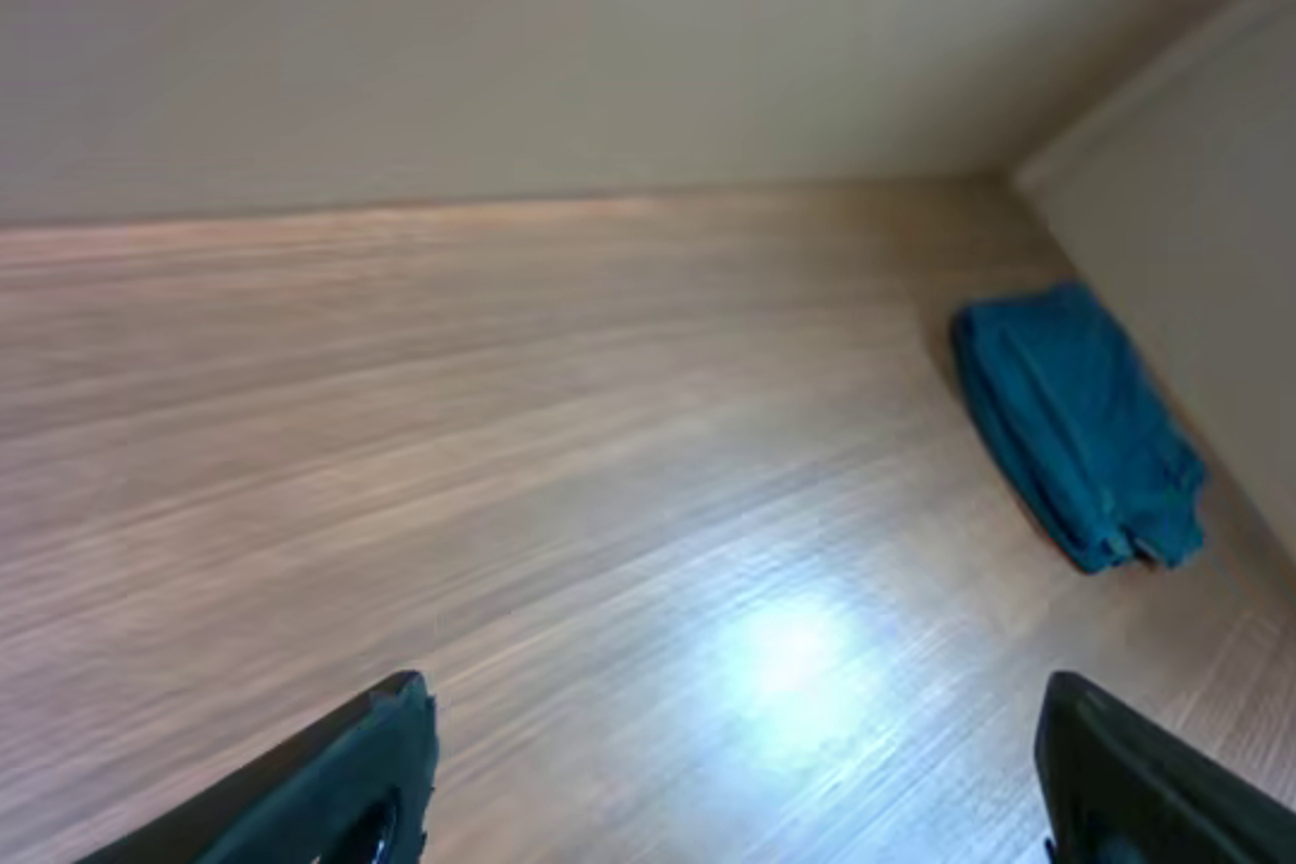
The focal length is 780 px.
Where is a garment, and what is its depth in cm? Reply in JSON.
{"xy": [1102, 466], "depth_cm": 61.9}
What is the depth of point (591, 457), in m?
0.410
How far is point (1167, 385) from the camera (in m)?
0.829
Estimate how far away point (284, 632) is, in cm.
29.6
